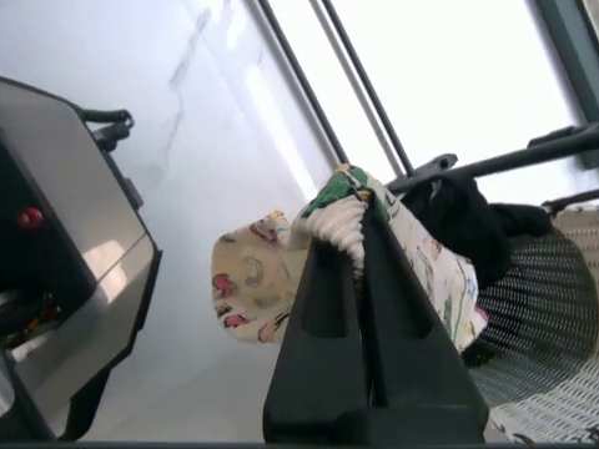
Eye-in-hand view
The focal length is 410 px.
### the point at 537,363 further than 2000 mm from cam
No.

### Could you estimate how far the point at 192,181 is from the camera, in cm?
Roughly 86.1 cm.

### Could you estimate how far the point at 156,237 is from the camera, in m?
Roughly 0.835 m.

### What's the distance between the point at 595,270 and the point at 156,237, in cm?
Roughly 85.6 cm.

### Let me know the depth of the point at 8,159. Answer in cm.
Roughly 53.3 cm.

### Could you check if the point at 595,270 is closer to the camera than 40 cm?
No.

